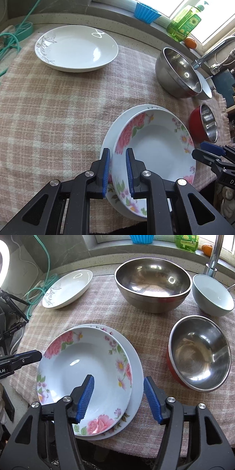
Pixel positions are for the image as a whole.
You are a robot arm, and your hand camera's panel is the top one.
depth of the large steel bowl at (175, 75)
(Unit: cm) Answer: 20.2 centimeters
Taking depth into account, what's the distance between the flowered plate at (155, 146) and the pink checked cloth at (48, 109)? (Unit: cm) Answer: 18.8 centimeters
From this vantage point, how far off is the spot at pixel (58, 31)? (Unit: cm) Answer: 19.7 centimeters
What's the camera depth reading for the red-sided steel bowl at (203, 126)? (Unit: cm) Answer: 20.9 centimeters
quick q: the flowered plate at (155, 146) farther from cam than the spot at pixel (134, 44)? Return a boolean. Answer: false
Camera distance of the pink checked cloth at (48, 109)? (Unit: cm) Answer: 15.7 centimeters
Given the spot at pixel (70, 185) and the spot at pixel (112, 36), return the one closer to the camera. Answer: the spot at pixel (70, 185)
